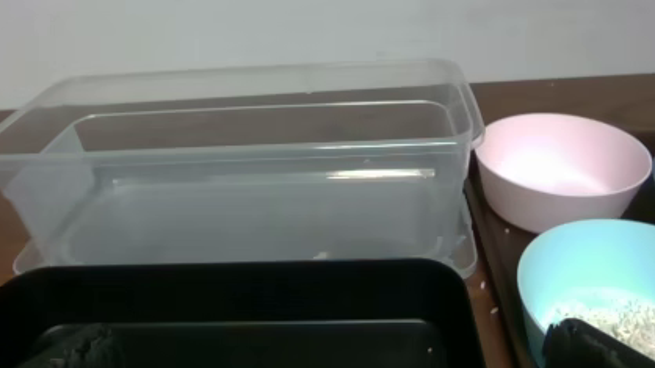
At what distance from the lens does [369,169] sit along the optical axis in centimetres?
29.3

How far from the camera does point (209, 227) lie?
33.3 cm

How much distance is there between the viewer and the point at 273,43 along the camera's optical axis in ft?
1.955

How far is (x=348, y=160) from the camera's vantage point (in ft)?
0.950

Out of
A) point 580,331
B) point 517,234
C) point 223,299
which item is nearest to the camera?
point 580,331

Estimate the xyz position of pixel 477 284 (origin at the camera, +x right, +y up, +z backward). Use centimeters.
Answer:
(9.6, -6.4, -33.0)

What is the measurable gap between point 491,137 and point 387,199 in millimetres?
148

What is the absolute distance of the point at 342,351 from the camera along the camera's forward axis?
0.294m

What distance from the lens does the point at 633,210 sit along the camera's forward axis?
371mm

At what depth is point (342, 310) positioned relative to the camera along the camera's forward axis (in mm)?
311

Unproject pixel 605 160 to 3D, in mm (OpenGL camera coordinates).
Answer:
(213, 18, -386)

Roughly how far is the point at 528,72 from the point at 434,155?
14.97 inches

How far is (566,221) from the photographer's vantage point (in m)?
0.340

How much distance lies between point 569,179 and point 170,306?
1.029 ft

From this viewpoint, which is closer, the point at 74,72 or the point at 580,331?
the point at 580,331

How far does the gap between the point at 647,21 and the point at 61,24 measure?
0.678 metres

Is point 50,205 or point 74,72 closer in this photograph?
point 50,205

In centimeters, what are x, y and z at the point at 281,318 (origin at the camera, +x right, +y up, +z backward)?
(-2.8, -8.3, -31.6)

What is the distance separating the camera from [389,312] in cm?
31.0

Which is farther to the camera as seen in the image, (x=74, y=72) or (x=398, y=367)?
(x=74, y=72)

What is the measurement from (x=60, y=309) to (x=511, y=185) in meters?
0.304

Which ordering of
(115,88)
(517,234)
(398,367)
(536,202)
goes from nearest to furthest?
(398,367)
(536,202)
(517,234)
(115,88)

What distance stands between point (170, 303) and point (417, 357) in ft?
0.500
